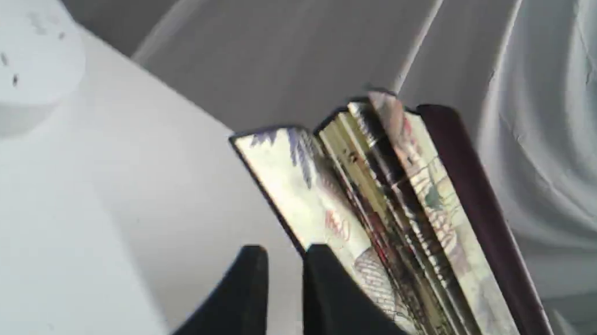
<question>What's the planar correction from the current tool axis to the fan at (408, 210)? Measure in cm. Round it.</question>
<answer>7cm right; 5cm down</answer>
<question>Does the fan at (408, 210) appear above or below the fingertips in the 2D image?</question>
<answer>above</answer>
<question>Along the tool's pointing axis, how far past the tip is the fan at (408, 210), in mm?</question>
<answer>around 139mm</answer>
